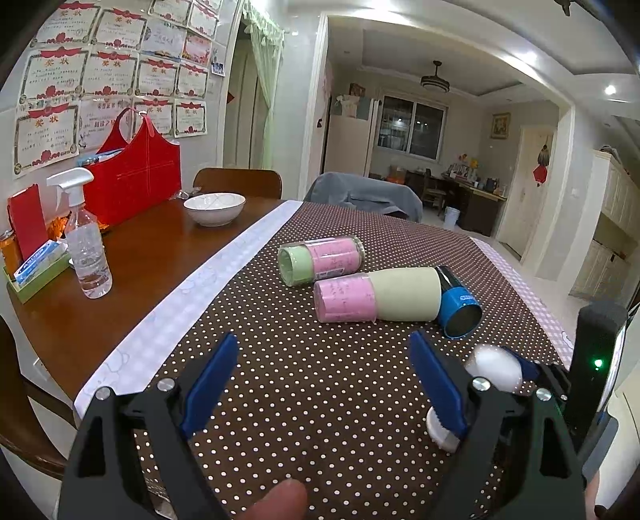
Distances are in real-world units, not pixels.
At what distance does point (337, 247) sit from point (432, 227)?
1.740 feet

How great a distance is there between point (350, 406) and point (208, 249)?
39.4 cm

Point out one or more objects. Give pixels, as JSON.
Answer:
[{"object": "bowl", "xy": [215, 208]}]

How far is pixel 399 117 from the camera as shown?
414.7cm

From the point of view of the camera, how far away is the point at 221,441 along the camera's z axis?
160mm

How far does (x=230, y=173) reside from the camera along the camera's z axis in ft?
3.254

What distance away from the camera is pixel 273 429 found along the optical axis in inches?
7.19

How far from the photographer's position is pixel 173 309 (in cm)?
29.5

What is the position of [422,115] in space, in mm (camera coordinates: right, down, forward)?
(2042, -3105, 4025)

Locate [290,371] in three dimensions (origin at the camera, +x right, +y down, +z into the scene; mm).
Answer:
(-34, 110, 244)

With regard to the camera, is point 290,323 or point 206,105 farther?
point 206,105

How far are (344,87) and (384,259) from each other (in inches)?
174.00

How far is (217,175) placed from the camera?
0.988m

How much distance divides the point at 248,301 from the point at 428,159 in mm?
5222

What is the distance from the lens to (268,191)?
3.208ft

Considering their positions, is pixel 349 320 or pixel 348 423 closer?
pixel 348 423

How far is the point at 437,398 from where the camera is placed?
0.079 meters

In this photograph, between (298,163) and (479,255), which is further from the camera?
(298,163)
